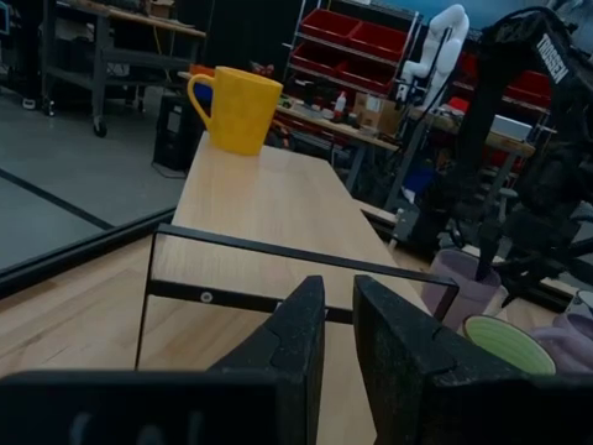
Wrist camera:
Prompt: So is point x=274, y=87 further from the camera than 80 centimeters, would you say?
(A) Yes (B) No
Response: B

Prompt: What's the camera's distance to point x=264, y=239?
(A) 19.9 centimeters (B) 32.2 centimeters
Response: B

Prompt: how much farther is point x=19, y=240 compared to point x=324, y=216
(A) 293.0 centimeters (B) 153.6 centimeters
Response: B

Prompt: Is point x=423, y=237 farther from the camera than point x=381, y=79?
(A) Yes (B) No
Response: B

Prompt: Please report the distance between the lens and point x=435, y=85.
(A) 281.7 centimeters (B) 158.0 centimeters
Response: A

